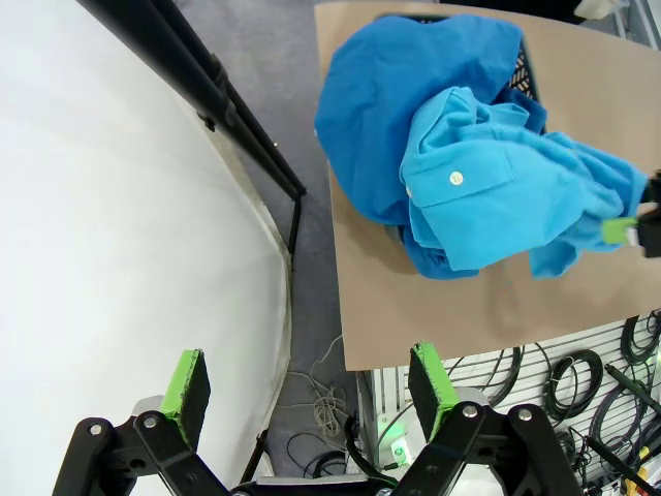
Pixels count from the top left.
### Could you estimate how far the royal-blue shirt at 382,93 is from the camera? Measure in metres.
0.342 metres

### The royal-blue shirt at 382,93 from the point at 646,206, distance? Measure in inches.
24.7 inches

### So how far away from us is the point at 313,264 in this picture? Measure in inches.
56.7 inches

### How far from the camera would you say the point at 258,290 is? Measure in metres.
1.022 metres

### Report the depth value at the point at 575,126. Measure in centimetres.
54.9 centimetres

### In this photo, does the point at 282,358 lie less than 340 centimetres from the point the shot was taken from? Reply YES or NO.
YES

